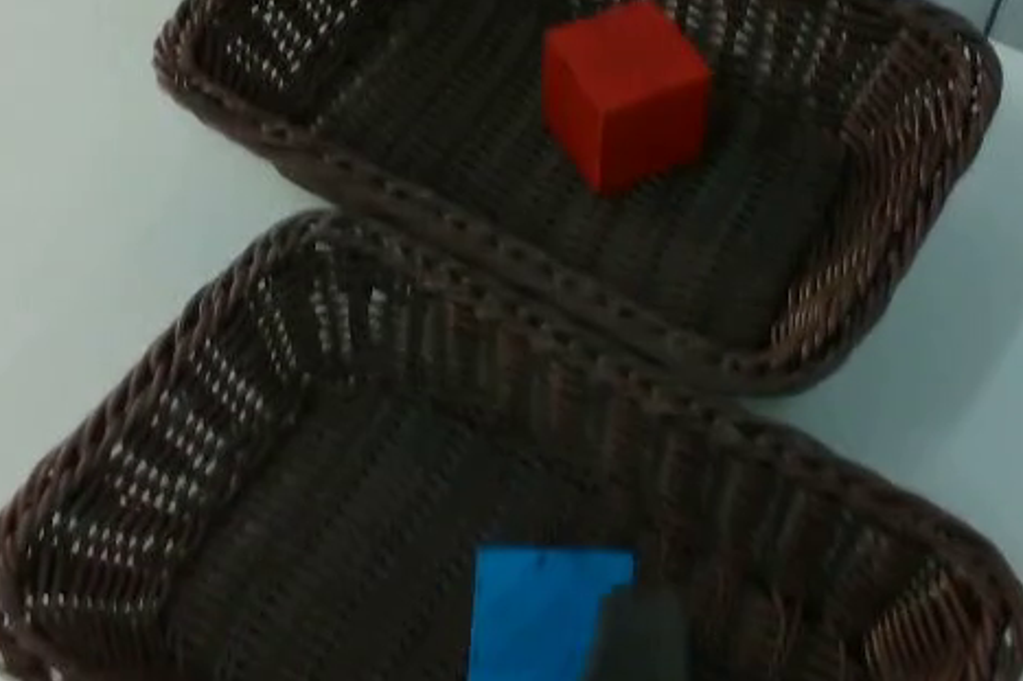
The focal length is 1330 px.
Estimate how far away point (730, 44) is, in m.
0.560
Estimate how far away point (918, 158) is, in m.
0.502
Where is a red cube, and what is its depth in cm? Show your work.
Position in the image: (625, 90)
Opposite edges: (593, 15), (660, 172)
Span in the image = sqrt((660 - 593)**2 + (172 - 15)**2) = 171 px
True span ~ 6.7 cm
Depth = focal length * true span / span in the image = 1330 * 6.7 / 171 = 52.1 cm
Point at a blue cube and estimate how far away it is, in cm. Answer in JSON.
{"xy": [535, 640], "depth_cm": 39.9}
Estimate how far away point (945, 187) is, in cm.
47.9
